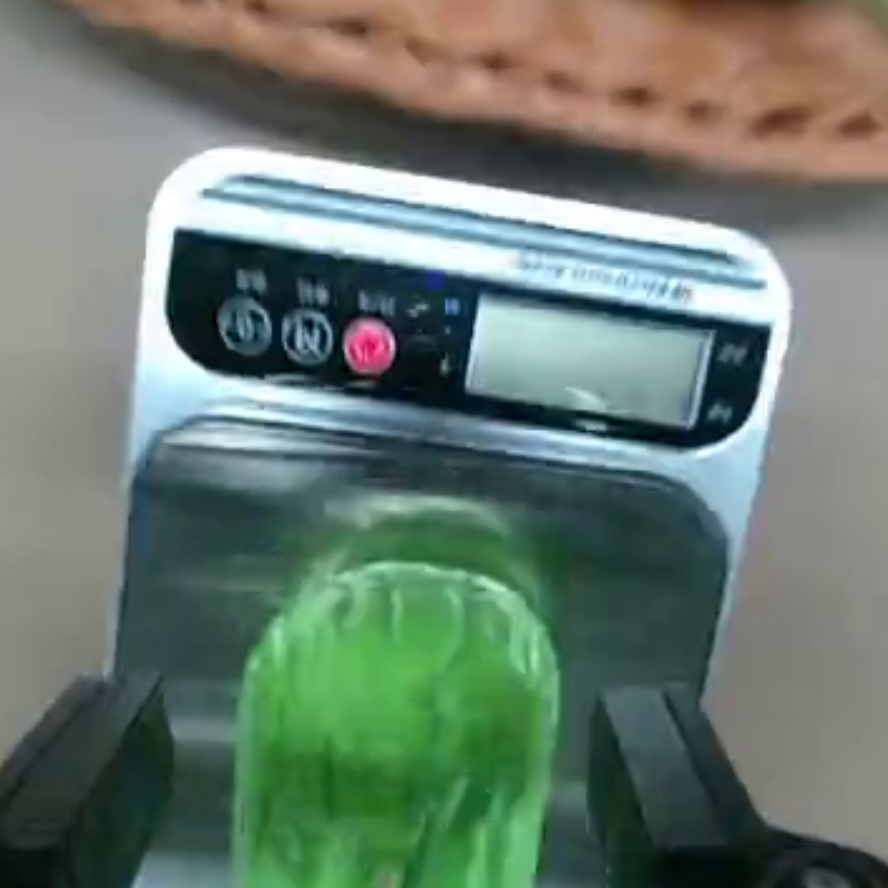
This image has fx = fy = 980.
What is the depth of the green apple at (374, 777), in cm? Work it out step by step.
Physical size ~ 5.4 cm
Edge pixels: (236, 769), (547, 789)
Apparent size = sqrt((547 - 236)**2 + (789 - 769)**2) = 312 px
Distance = focal length * physical size / apparent size = 980 * 5.4 / 312 = 17.0 cm
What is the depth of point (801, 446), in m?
0.25
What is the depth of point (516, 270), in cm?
22.2
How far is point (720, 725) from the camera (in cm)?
26.0
